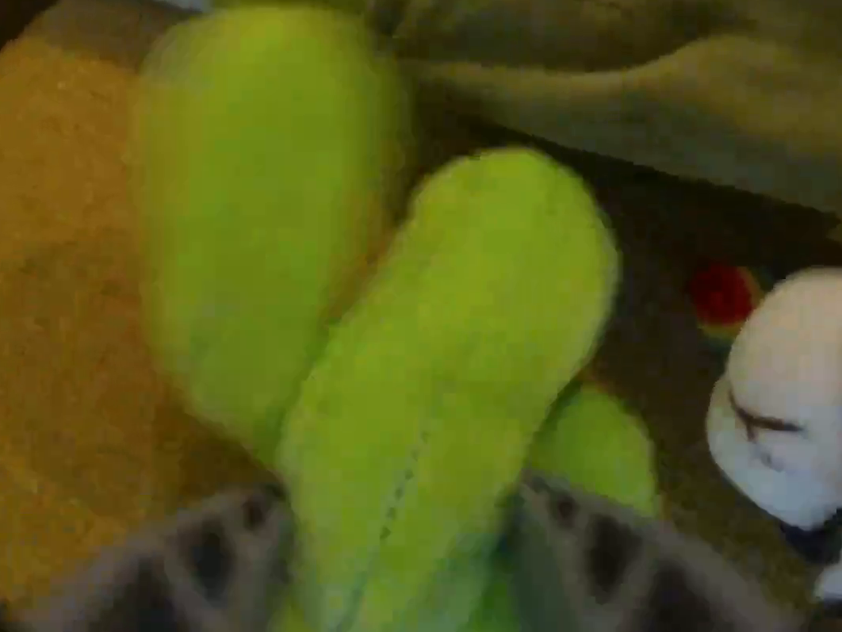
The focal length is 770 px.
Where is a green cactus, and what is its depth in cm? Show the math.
Pixel: (393, 327)
Opposite edges: (200, 414), (612, 299)
Size in pixels = √((612 − 200)² + (414 − 299)²) = 428 px
True size ≈ 6.3 cm
Depth = focal length × true size / size in pixels = 770 × 6.3 / 428 = 11.3 cm
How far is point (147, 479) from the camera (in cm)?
12.8
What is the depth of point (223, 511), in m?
0.10
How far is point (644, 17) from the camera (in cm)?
11.7
